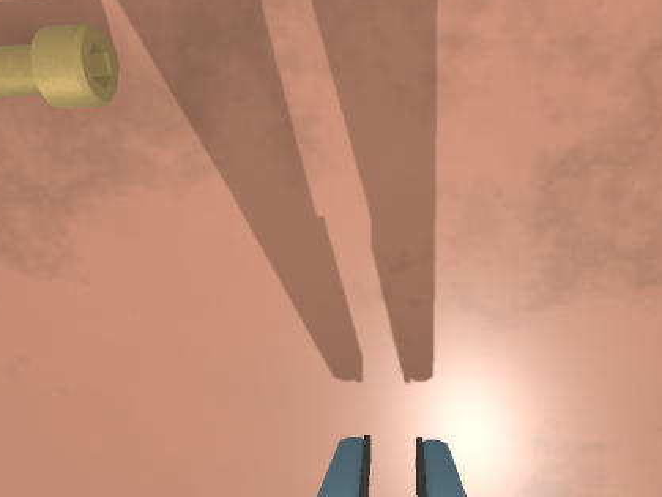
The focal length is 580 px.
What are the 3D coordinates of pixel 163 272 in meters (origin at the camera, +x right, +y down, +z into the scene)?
(-0.039, 0.005, 0.138)

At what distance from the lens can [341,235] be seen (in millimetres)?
130

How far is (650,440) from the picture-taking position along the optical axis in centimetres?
14.3

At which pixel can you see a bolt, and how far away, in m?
[7,71], 0.111 m

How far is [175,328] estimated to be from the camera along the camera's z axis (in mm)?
144

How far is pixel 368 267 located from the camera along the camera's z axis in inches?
5.23

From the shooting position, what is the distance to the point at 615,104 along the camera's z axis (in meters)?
0.11

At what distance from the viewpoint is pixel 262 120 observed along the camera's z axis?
122 millimetres

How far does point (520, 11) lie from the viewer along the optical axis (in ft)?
0.35

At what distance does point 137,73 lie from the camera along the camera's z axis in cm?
12.1
